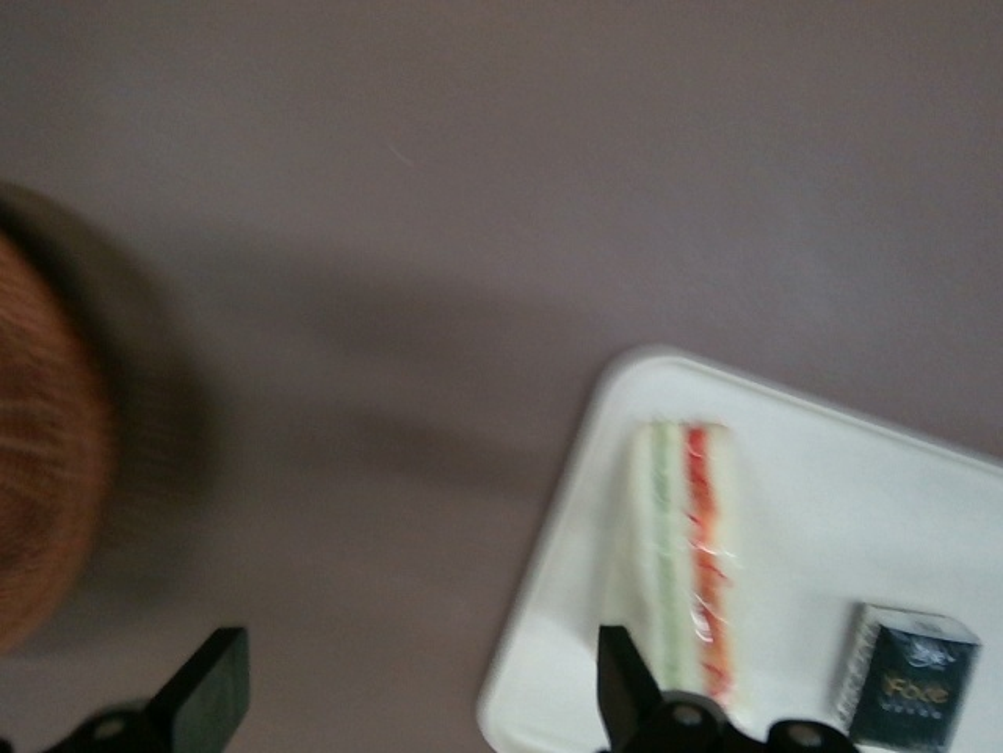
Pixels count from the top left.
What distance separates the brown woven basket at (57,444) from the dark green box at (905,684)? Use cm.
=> 46.2 centimetres
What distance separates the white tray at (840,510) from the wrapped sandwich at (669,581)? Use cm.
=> 9.9 centimetres
